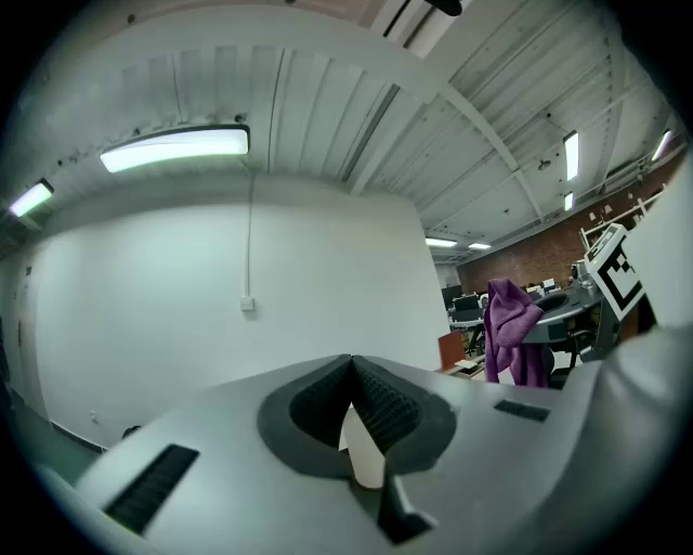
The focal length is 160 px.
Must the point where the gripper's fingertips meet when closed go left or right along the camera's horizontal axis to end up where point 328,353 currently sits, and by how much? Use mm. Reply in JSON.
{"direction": "left", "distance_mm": 157}

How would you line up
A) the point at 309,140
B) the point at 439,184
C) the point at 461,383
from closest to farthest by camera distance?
the point at 461,383 → the point at 309,140 → the point at 439,184

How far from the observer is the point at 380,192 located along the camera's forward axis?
1873mm

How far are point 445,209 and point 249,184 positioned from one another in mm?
2874

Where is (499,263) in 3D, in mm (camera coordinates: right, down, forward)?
(4755, -380, 4049)

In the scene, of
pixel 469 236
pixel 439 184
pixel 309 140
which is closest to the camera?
pixel 309 140

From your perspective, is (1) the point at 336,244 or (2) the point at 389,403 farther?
(1) the point at 336,244

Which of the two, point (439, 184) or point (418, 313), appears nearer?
point (418, 313)

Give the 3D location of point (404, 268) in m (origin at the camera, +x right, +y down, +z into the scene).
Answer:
(0.593, -0.082, 1.677)

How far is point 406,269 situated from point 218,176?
6.858 feet

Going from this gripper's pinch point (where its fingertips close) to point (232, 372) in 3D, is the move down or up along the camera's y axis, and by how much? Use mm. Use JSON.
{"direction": "down", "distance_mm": 590}

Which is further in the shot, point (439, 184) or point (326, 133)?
point (439, 184)

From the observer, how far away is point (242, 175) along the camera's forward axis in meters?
1.231

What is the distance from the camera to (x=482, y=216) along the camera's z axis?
109.70 inches

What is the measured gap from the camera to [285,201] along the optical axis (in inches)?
52.71

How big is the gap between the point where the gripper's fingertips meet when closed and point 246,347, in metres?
1.172

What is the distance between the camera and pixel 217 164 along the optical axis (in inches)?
41.89

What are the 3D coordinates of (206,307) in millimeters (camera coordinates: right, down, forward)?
(-975, 215, 903)

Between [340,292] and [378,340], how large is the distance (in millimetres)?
534

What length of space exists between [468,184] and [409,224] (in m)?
1.174

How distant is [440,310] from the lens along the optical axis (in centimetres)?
174.0

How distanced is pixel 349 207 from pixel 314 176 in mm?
501

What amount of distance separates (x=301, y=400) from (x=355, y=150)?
5.707 ft

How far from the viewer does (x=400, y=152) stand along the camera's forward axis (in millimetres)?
1367

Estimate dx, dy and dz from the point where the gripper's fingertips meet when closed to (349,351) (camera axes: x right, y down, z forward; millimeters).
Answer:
(-2, 543, 1105)

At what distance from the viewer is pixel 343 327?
4.113ft

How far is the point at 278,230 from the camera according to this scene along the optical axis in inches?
49.24
